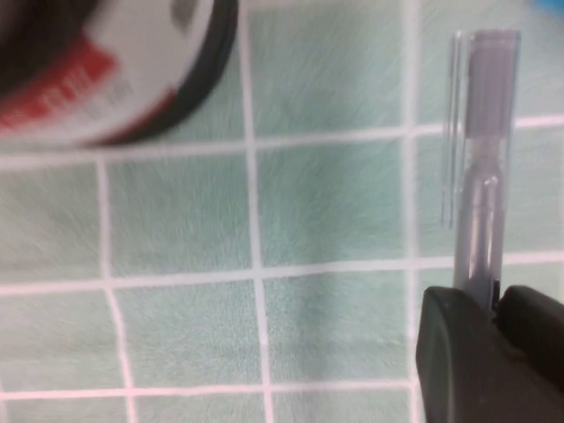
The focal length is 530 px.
How much distance separates the camera from the spot at (x=196, y=398)?
A: 0.118 meters
B: 0.195 meters
B: 0.195 meters
how far between the spot at (x=433, y=17) and the spot at (x=436, y=213)
A: 0.064 meters
B: 0.030 meters
C: 0.137 meters
D: 0.014 meters
A: 0.064 meters
Estimate the true distance between the spot at (x=218, y=250) and the spot at (x=144, y=323).
A: 0.098 meters
B: 0.039 meters
C: 0.062 meters
B: 0.039 meters
Range to the spot at (x=144, y=323)?
A: 0.415 meters
B: 0.194 meters
B: 0.194 meters
Range to the spot at (x=433, y=17)?
A: 0.248 meters
B: 0.174 meters
B: 0.174 meters
